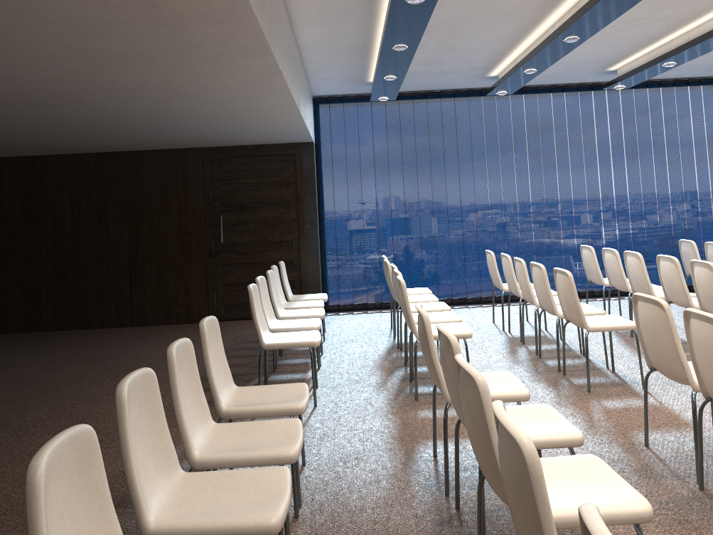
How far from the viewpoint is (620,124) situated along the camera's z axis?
9008 millimetres

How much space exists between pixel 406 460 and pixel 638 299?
1.59m

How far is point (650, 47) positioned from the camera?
6.93 m

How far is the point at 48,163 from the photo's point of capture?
8.67 metres

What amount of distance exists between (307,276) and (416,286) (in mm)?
1583

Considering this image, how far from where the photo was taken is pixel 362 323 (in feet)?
26.9

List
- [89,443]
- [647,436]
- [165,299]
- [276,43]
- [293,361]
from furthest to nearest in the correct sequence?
[165,299] → [293,361] → [276,43] → [647,436] → [89,443]

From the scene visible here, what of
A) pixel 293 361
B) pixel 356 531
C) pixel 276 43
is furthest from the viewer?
pixel 293 361

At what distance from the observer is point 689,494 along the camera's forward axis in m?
3.17

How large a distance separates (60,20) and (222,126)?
3.84 m

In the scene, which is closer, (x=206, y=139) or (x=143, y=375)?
(x=143, y=375)

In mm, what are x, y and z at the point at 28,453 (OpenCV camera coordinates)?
(-2088, 1167, 4189)

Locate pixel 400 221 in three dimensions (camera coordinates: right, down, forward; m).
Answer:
(0.64, -0.67, 9.06)

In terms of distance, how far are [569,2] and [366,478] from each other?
4182 millimetres

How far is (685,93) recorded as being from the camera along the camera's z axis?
8971mm

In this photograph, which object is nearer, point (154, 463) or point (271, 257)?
point (154, 463)

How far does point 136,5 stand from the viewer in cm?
282

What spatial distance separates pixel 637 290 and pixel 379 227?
12.3 ft

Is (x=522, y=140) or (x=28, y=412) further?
(x=522, y=140)

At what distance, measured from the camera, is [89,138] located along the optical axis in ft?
23.7

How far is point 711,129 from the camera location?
9.01 m

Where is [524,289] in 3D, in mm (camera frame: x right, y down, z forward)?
(1630, 208, 6132)

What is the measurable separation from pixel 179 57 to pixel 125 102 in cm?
160
